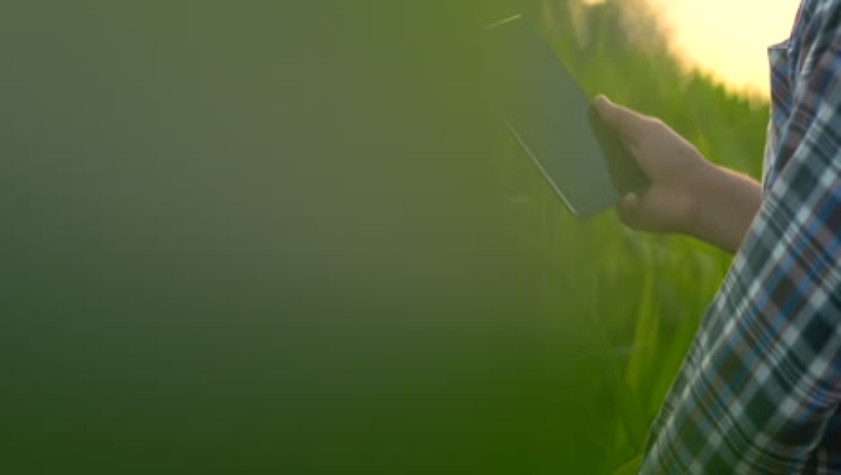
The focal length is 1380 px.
Say the depth of pixel x=529, y=121. Answer in millimetres. No need to be exact.
Answer:
About 1178 millimetres
Say the depth of the tablet at x=556, y=121. Answer in millimetres. No need to be exact.
Answer:
About 1182 millimetres
Say the depth of pixel x=523, y=403. Answer in millimetres. No need to be exact.
Answer:
About 1221 millimetres
Say the depth of pixel x=42, y=369. Answer in millimetres. No need to be exact.
Answer:
About 1002 millimetres
Say the depth of pixel x=651, y=135. Answer in millimetres. No need to be exact.
Answer:
About 1251 millimetres
